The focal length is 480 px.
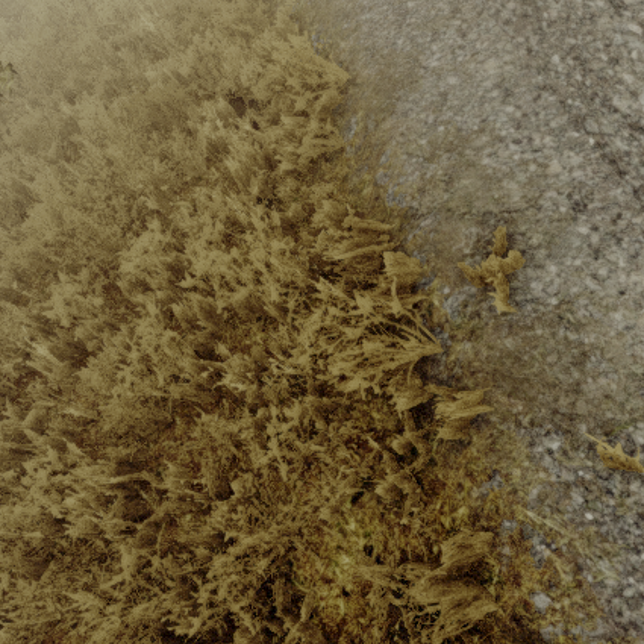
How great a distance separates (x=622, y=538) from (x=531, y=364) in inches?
30.8

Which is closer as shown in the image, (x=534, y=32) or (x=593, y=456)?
(x=593, y=456)

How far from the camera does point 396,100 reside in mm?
3383

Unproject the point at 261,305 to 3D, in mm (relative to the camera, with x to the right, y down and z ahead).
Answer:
(-436, -134, 3443)

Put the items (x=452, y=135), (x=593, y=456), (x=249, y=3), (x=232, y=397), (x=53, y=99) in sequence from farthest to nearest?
(x=53, y=99), (x=249, y=3), (x=232, y=397), (x=452, y=135), (x=593, y=456)

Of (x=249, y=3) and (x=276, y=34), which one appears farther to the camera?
(x=249, y=3)

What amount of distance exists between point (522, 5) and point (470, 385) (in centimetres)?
270

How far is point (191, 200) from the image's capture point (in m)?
4.30

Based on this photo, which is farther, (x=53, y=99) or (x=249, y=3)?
(x=53, y=99)

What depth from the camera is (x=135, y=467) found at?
3.40m

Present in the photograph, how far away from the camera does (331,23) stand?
162 inches

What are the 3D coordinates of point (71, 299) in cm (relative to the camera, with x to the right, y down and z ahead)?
(-194, -19, 371)

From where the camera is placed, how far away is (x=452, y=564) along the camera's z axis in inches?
96.5

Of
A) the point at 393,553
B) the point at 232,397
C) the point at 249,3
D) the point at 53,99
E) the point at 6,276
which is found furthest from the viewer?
the point at 53,99

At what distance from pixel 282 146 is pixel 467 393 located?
248 cm

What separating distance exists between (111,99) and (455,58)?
12.8ft

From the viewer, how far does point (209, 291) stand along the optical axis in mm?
3635

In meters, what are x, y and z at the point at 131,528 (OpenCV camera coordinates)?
(-1.19, 1.26, 3.10)

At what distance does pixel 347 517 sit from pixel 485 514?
776 mm

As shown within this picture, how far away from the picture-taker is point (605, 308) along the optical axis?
7.86ft

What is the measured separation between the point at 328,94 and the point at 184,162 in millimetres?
1412

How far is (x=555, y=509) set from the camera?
2236 millimetres

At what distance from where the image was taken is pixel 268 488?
2793 mm
